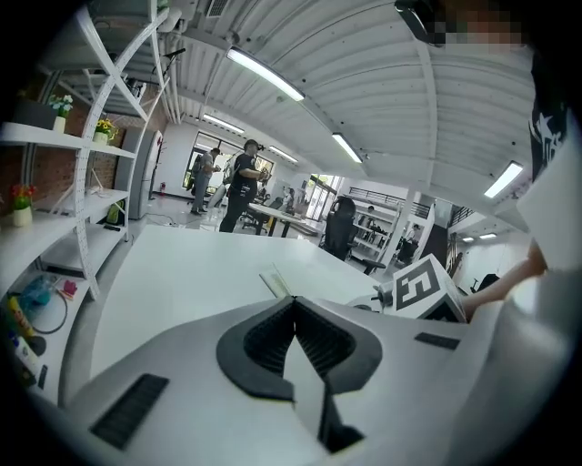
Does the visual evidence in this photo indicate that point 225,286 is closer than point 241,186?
Yes

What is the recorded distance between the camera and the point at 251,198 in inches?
73.59

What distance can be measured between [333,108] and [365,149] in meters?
1.435

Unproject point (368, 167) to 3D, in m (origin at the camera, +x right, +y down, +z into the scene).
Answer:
(2.410, -1.990, 3.776)

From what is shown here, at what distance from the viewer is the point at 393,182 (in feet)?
11.503

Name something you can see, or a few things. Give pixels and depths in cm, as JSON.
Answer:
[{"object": "notebook", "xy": [275, 281], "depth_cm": 33.0}]

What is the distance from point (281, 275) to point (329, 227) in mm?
1044

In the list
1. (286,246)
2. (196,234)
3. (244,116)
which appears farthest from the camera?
(244,116)

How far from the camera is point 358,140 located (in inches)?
104.08

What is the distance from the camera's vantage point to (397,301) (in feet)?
0.426

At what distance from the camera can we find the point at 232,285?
0.265 m

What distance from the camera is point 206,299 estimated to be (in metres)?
0.203

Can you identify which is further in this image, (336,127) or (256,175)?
(336,127)

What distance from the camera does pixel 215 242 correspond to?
41.7cm

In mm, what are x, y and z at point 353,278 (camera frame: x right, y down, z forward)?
(245, 189, 509)

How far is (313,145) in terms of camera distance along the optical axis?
3640mm

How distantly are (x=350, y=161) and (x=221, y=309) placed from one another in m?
4.665

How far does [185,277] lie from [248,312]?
0.243 meters
